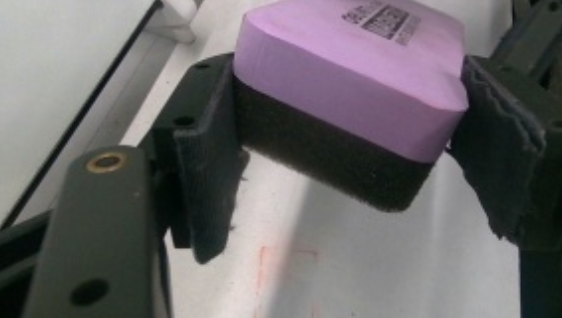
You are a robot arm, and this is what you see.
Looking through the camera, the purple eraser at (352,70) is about 8cm away.
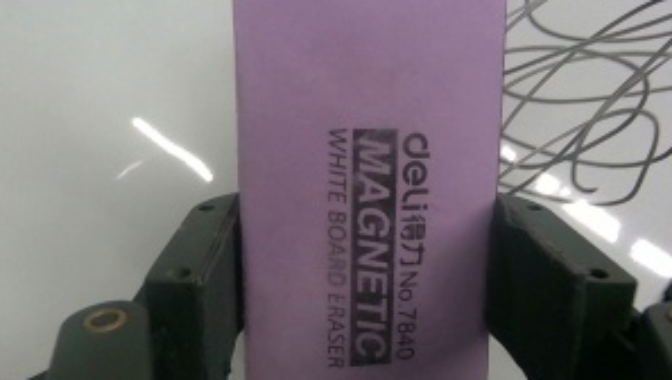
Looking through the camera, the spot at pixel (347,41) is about 8cm away.
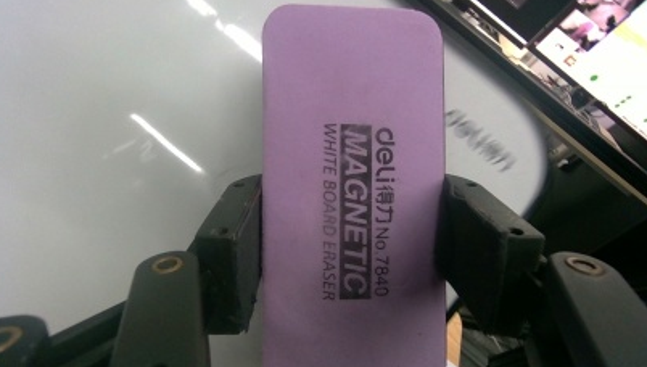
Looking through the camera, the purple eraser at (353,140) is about 9cm away.
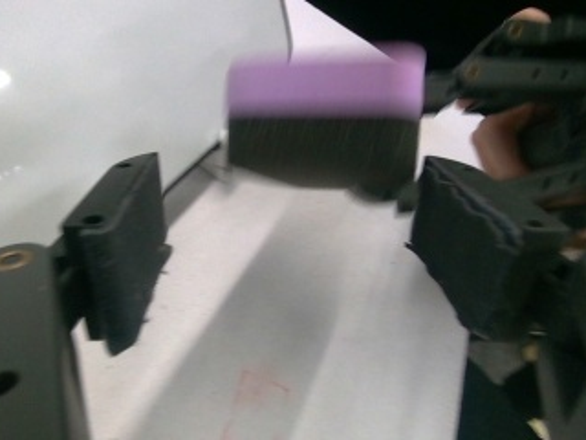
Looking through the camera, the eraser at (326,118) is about 13cm away.
